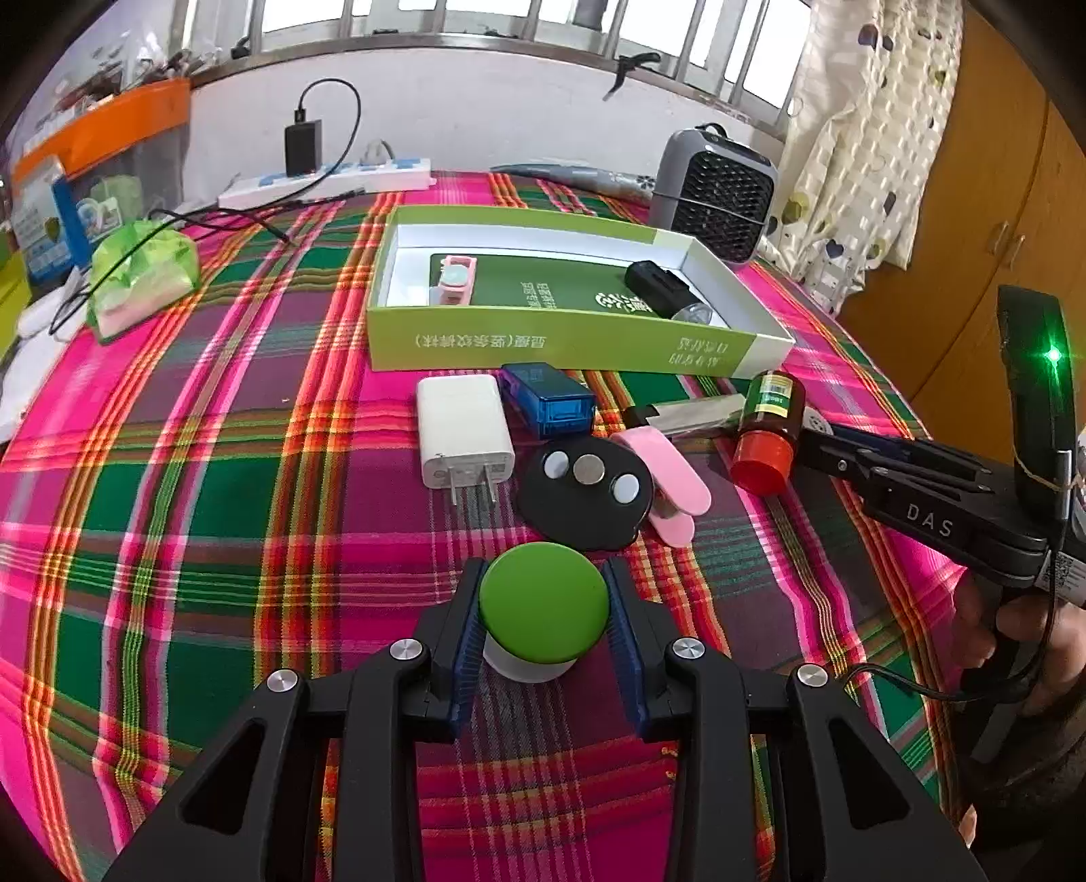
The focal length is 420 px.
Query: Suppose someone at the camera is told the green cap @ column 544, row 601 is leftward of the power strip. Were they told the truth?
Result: no
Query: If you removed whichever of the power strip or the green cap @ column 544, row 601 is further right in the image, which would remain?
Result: the power strip
